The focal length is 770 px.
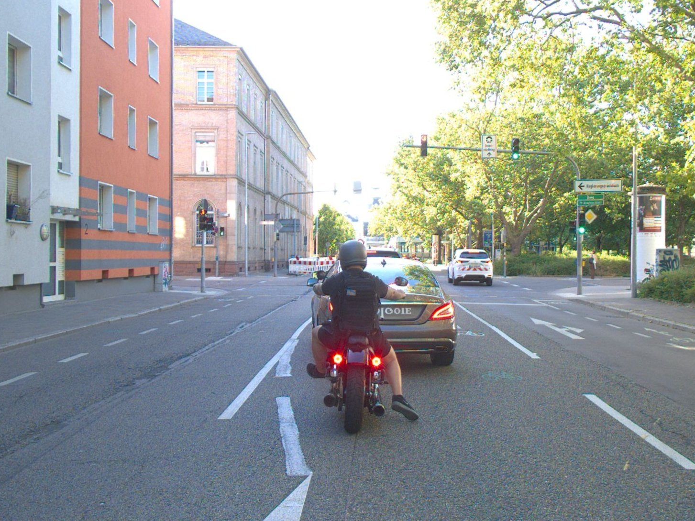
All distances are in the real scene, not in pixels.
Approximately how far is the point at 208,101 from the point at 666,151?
32885 millimetres

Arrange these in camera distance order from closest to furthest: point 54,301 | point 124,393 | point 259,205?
point 124,393 → point 54,301 → point 259,205

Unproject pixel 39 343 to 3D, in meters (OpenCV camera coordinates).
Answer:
(-5.41, 1.40, 13.98)

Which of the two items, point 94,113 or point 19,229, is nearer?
point 19,229

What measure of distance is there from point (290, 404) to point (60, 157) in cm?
1595

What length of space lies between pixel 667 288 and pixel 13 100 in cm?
1892

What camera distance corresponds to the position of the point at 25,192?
62.8ft

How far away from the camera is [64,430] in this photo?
713 cm

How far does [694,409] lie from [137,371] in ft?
23.0

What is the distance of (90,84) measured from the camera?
2285 cm

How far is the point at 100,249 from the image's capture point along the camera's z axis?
2376 centimetres

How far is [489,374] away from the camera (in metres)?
9.82

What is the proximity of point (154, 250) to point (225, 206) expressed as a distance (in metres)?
19.6

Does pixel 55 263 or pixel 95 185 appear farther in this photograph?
pixel 95 185

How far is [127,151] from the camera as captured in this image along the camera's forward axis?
26292 mm

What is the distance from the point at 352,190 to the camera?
51.8 metres

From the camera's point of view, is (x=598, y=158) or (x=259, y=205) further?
(x=259, y=205)

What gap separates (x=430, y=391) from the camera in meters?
8.53

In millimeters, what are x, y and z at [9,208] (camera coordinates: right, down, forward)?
(-7653, -1124, 18012)

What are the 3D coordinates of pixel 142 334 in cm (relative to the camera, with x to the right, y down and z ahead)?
(-400, 138, 1539)

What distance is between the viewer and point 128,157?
2629cm

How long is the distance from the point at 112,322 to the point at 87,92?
7813mm

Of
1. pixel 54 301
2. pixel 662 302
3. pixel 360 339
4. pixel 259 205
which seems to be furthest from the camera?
pixel 259 205
